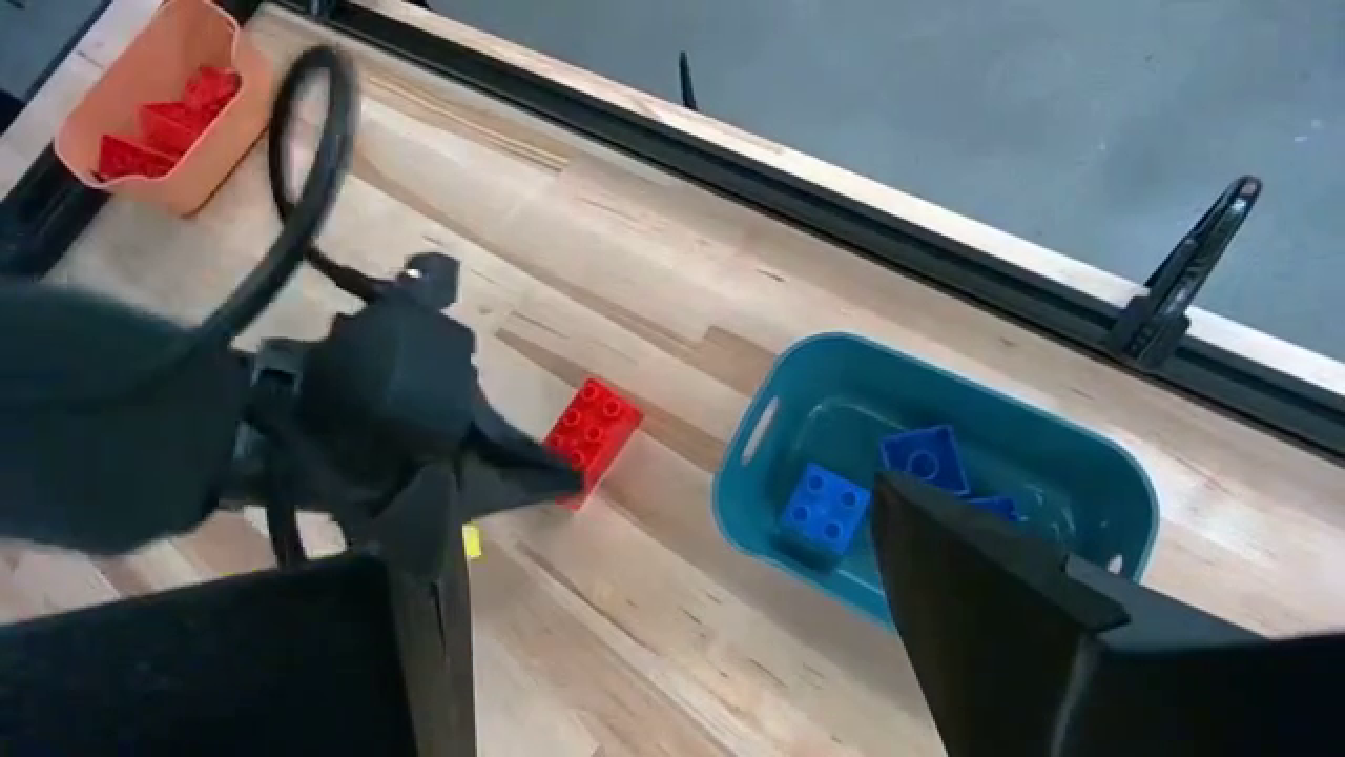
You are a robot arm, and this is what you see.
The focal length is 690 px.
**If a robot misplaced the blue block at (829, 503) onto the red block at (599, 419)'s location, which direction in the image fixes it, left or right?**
right

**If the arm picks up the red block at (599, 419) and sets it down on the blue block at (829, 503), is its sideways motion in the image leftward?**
no

